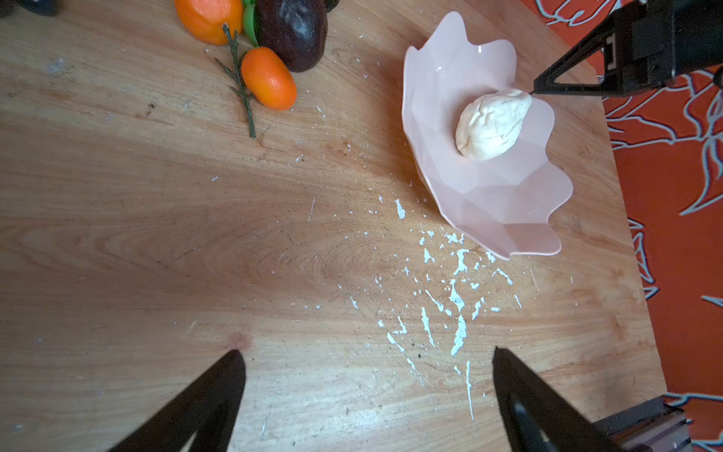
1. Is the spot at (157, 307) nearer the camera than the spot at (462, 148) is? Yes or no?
yes
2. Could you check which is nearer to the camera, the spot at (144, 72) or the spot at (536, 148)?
The spot at (144, 72) is the nearer one.
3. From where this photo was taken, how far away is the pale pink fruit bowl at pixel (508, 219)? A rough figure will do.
Somewhere near 305 mm.
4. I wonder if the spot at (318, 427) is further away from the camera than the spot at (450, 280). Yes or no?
no
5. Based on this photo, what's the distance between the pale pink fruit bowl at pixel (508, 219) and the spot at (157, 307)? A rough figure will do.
Looks like 338 mm.
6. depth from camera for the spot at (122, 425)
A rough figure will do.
Depth: 140 mm.
